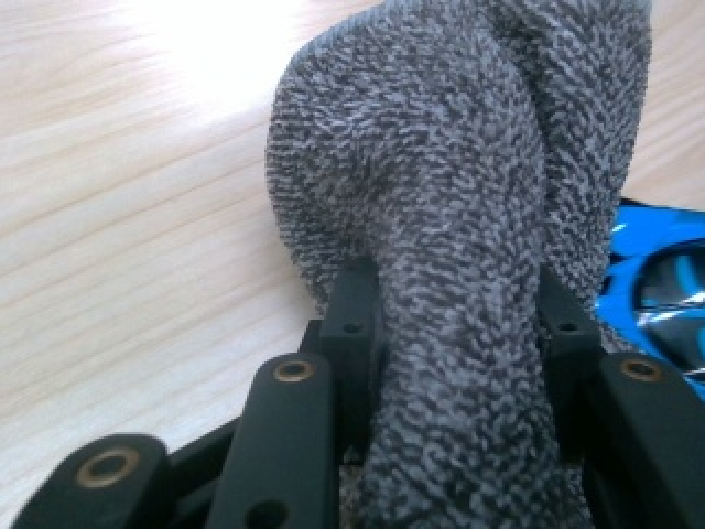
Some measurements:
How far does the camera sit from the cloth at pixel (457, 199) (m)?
The depth is 0.075 meters.
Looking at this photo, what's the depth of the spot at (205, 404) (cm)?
Its depth is about 11.6 centimeters.
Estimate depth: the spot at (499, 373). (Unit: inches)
It's roughly 2.5 inches from the lens.
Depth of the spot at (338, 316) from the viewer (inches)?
Looks like 3.0 inches.
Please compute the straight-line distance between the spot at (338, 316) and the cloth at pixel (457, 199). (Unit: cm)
I'd say 2.6 centimeters.
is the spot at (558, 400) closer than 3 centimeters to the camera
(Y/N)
N
